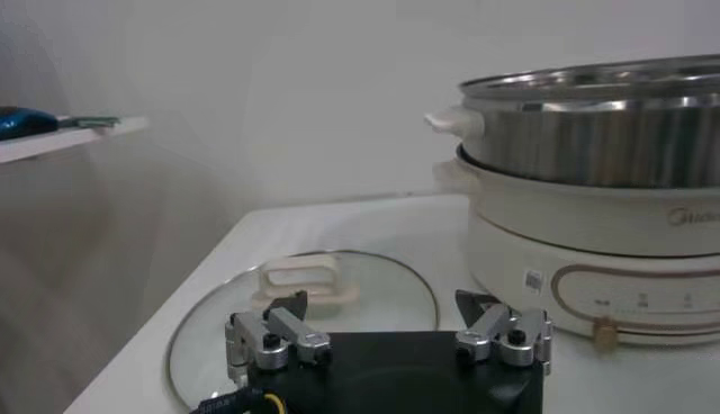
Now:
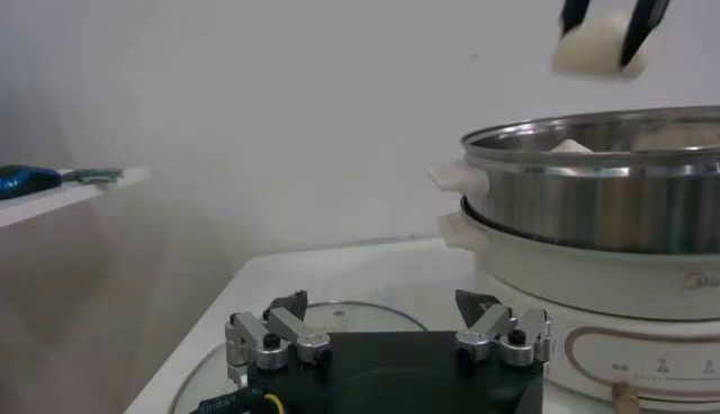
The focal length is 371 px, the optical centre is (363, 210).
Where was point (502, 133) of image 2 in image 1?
[501, 84]
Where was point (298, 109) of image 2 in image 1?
[297, 59]
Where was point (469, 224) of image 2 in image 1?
[464, 169]
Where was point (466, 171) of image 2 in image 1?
[462, 113]
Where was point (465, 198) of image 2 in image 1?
[461, 146]
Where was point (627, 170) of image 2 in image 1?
[624, 103]
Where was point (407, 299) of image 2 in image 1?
[402, 249]
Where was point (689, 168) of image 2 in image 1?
[686, 99]
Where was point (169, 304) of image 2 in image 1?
[169, 256]
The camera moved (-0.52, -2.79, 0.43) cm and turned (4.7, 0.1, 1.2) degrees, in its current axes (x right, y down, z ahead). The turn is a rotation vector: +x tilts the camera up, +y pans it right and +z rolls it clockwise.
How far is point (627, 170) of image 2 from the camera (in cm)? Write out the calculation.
Same point in image 1: (624, 103)
Lens distortion: small
With the camera's turn undone = (624, 103) rotated by (-4.7, -0.1, -1.2) degrees = (616, 130)
Disparity in y = 130 - 170 = -40 px
Pixels from centre = 130 - 210 = -80 px
Depth = (focal length * move down - pixels from centre * move ahead) / disparity = (371 * (-2.79) - (-80) * 0.43) / (-40) = (-1035.09 - (-34.4)) / (-40) = -1000.69 / (-40) = 25.0 cm
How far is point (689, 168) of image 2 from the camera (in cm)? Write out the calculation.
Same point in image 1: (686, 99)
Lens distortion: small
With the camera's turn undone = (686, 99) rotated by (-4.7, -0.1, -1.2) degrees = (676, 125)
Disparity in y = 125 - 168 = -43 px
Pixels from centre = 125 - 210 = -85 px
Depth = (focal length * move down - pixels from centre * move ahead) / disparity = (371 * (-2.79) - (-85) * 0.43) / (-43) = (-1035.09 - (-36.55)) / (-43) = -998.54 / (-43) = 23.2 cm
